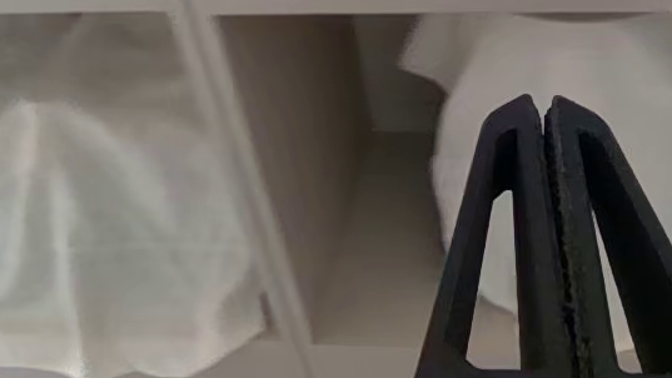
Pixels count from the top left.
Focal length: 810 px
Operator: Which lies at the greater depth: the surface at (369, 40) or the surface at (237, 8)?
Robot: the surface at (369, 40)
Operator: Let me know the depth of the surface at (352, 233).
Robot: 948 mm
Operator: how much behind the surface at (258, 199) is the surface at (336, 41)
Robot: 191 mm
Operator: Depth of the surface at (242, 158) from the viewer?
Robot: 689 mm
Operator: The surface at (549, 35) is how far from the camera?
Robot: 660 mm
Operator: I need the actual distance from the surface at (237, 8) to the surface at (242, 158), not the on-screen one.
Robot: 143 mm
